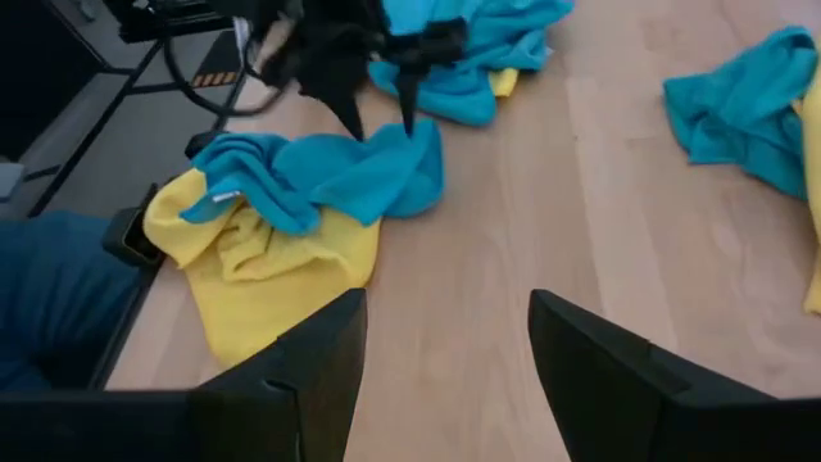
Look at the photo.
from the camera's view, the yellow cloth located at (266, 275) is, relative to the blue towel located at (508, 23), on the left.
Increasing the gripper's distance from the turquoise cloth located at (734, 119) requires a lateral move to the left.
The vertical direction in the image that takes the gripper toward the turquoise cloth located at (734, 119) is up.
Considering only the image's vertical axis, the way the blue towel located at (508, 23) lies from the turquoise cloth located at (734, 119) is up.
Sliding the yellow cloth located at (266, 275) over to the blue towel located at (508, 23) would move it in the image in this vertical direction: up.
